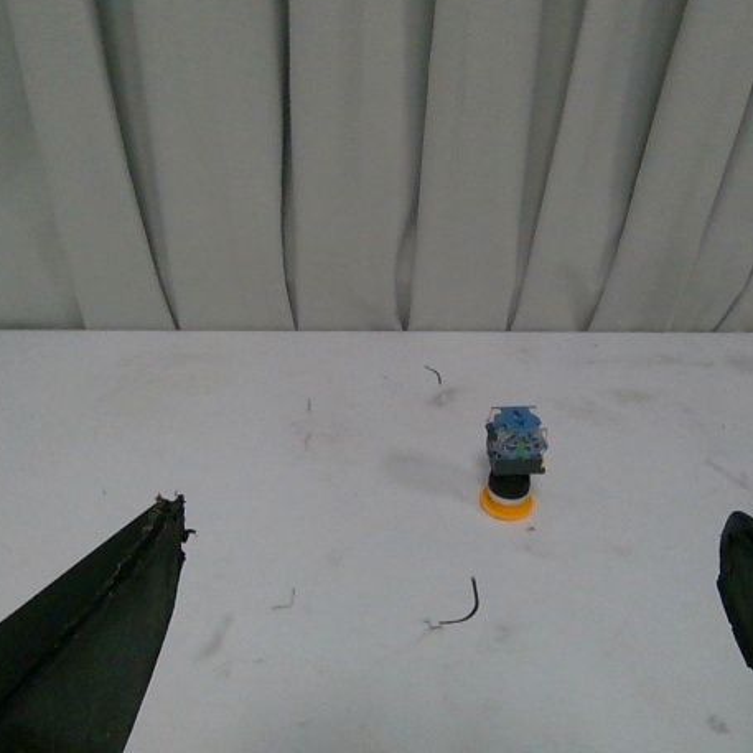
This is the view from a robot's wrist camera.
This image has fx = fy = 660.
1. fingertips to the yellow button located at 513,458, forward component along the approach axis only?
268 millimetres.
2. Where is the yellow button located at 513,458 left-right relative to the gripper fingers, and how far?
77 millimetres right.
